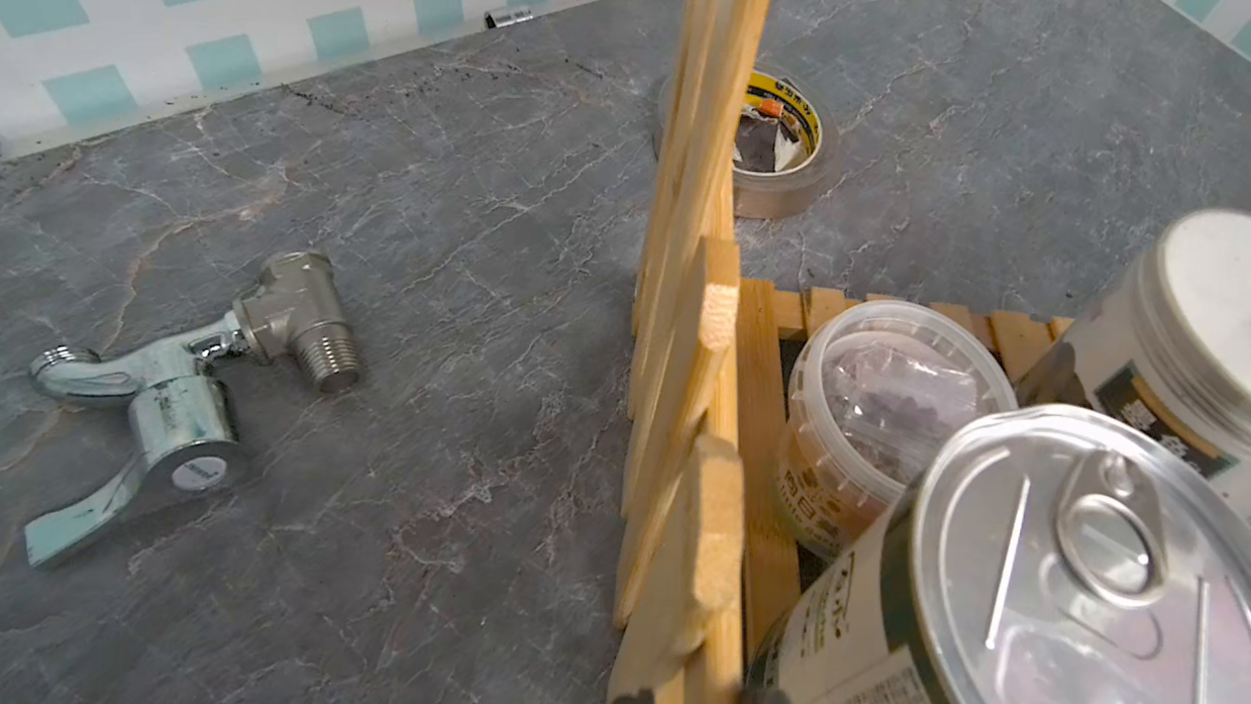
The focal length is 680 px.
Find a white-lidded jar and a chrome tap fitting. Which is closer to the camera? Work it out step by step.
White-lidded jar: pixel (1242, 349), depth ≈ 18.7 cm
Chrome tap fitting: pixel (287, 319), depth ≈ 25.1 cm
Depths: 18.7 < 25.1
Closer to the camera: white-lidded jar
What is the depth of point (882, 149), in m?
0.406
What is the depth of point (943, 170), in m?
0.406
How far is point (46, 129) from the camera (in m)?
0.328
